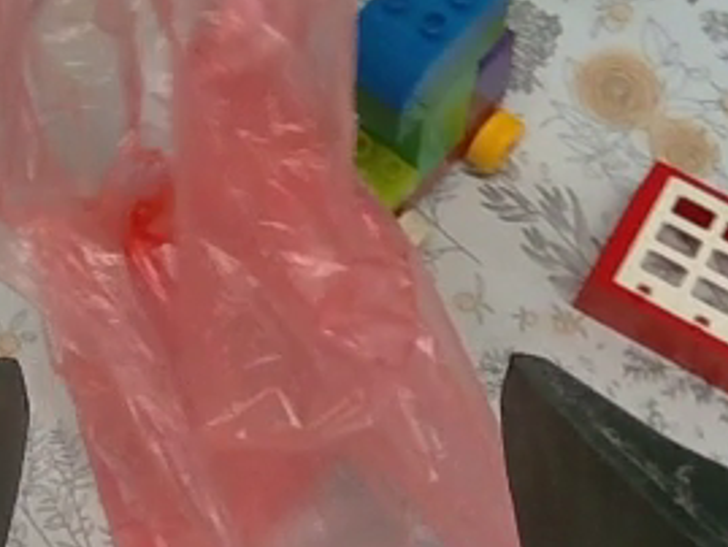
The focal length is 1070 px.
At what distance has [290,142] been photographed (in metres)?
0.22

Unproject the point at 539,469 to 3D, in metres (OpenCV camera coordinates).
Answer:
(0.022, 0.025, 0.137)

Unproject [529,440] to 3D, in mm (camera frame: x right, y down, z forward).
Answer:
(21, 22, 142)

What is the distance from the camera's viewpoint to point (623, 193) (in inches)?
18.96

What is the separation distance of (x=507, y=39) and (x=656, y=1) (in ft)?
0.44

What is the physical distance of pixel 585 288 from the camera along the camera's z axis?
0.44 m

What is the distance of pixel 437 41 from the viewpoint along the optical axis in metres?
0.36

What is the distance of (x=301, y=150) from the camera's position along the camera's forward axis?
0.716 ft

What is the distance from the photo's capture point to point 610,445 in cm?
11.3

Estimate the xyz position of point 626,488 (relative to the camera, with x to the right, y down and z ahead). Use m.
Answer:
(0.025, 0.020, 0.103)

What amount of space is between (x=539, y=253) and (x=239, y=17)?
288 mm

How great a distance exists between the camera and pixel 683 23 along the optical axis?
0.52 m

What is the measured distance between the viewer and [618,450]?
112 mm

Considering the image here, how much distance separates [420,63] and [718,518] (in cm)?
27.9

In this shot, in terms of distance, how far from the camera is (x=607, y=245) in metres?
0.44

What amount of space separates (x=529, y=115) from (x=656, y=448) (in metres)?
0.39
